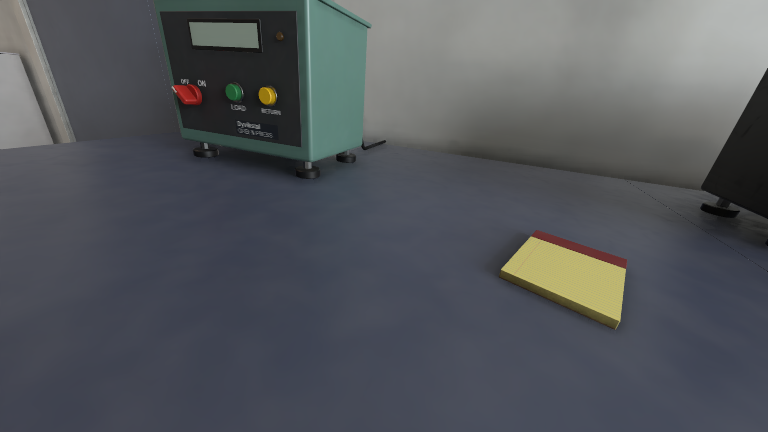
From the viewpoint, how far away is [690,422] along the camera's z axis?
13.7 cm

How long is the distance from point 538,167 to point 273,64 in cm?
58.5

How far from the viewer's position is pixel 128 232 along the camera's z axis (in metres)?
0.255

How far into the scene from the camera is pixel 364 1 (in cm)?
68.3

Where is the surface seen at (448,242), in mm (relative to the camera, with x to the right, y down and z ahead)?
(65, 27, 285)

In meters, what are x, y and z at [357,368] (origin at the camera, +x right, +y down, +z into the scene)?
(-0.014, 0.081, 0.149)

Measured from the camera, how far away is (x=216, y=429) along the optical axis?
118 millimetres

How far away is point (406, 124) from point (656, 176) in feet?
1.859

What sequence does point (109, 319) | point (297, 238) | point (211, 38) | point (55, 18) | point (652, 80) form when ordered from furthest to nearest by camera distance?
1. point (55, 18)
2. point (652, 80)
3. point (211, 38)
4. point (297, 238)
5. point (109, 319)

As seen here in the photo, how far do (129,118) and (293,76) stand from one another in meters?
1.213

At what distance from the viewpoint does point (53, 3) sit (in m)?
1.066

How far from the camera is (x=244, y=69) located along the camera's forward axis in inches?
15.61

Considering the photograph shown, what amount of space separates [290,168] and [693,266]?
0.528 metres

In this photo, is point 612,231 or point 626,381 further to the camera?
point 612,231

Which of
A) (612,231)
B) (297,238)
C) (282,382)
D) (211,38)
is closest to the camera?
(282,382)

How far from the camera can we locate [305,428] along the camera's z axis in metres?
0.121

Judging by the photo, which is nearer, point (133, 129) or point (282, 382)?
point (282, 382)

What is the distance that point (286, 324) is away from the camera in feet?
0.566

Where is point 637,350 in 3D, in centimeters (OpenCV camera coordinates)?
(15.8, 8.4, 17.6)

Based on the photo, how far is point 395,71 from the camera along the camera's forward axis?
0.714m

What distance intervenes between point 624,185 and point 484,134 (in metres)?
0.301

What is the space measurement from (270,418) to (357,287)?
0.321 ft

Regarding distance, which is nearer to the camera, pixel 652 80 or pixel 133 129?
pixel 652 80
